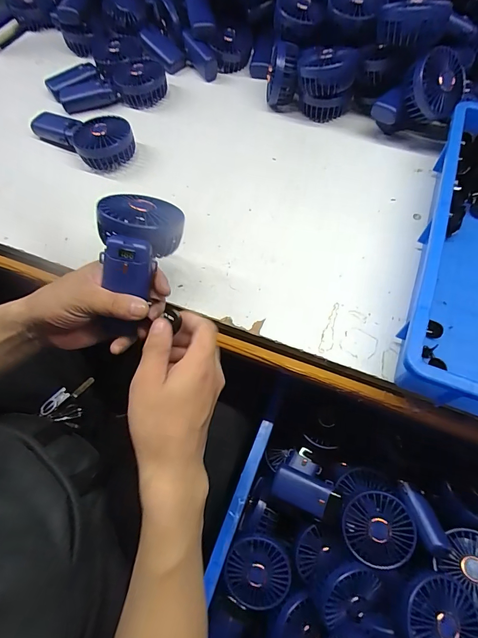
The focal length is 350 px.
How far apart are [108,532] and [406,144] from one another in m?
0.710

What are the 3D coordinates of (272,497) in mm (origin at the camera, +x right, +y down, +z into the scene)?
(47, 250, 491)

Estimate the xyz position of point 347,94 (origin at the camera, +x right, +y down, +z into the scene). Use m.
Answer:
(0.176, -0.363, 0.568)

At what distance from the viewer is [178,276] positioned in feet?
1.473

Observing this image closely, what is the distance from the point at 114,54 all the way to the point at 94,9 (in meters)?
0.156

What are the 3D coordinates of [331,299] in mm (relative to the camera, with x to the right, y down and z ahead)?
(113, -24, 431)

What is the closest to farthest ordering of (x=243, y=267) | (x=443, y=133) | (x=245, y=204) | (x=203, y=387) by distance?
(x=203, y=387) → (x=243, y=267) → (x=245, y=204) → (x=443, y=133)

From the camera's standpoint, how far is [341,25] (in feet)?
1.739

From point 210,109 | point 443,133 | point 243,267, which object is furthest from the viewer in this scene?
point 210,109

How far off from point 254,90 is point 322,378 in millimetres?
584

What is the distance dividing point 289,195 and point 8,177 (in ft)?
2.606

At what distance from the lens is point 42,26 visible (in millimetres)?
775

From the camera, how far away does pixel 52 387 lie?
540 millimetres

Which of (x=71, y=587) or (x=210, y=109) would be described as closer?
(x=71, y=587)

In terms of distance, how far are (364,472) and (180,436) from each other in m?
0.352

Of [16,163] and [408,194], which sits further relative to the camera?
[16,163]

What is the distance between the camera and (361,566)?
0.432 m

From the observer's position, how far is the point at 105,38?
68.9 cm

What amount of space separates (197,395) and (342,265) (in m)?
0.278

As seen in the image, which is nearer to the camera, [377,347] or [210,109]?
[377,347]

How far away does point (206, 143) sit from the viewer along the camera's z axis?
0.602 m

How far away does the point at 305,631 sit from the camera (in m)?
0.456

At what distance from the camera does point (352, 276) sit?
17.62 inches
